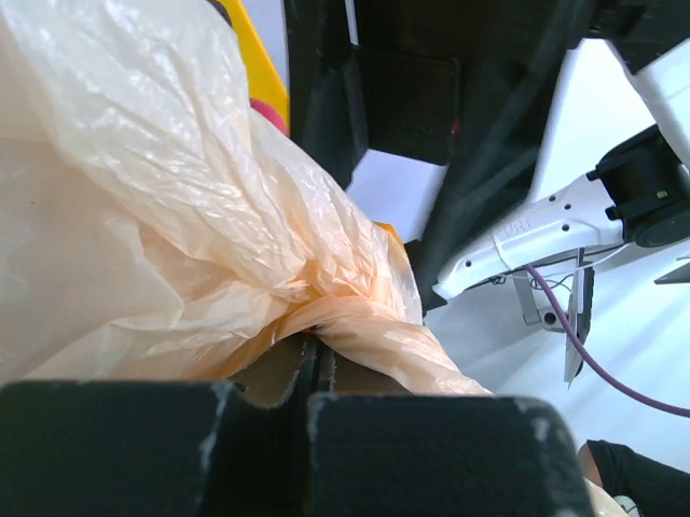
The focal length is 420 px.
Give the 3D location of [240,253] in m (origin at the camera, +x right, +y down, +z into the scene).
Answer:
(-0.025, -0.002, 0.101)

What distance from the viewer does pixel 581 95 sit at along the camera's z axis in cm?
66.5

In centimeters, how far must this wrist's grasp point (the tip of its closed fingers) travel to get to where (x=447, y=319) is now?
99.4

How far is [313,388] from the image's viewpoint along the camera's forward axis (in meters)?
0.08

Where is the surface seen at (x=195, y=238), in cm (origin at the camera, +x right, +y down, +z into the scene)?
(-3.5, -0.5, 10.1)

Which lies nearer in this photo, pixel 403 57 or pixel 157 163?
pixel 157 163

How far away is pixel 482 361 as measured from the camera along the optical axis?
47.00 inches

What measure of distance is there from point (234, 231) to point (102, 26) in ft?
0.16

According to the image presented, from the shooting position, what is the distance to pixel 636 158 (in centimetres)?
39.2

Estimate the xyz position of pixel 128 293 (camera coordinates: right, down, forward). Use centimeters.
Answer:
(-5.3, 0.8, 10.3)

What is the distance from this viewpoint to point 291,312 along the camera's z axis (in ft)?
0.36

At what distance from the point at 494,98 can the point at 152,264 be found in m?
0.10

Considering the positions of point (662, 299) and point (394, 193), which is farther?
point (662, 299)

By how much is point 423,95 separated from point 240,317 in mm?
119

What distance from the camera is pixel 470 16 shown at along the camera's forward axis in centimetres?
13.9

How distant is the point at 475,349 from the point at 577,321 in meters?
0.49

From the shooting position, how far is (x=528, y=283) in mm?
895

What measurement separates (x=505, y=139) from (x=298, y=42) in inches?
3.12

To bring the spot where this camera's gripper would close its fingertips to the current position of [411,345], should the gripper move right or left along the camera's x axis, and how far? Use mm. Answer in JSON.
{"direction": "right", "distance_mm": 21}

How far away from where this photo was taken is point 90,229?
0.10m

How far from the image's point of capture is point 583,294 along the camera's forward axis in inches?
27.62

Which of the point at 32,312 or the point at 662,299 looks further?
the point at 662,299

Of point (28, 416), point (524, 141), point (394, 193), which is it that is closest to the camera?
point (28, 416)

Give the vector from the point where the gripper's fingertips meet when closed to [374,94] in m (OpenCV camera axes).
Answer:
(0.019, -0.089, 0.029)

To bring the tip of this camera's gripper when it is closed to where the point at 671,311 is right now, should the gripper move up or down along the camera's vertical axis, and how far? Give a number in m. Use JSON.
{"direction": "down", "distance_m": 0.113}

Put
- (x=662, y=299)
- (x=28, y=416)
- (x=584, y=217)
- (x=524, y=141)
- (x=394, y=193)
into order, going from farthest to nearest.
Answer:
(x=662, y=299) → (x=394, y=193) → (x=584, y=217) → (x=524, y=141) → (x=28, y=416)

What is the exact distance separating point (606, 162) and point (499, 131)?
0.36m
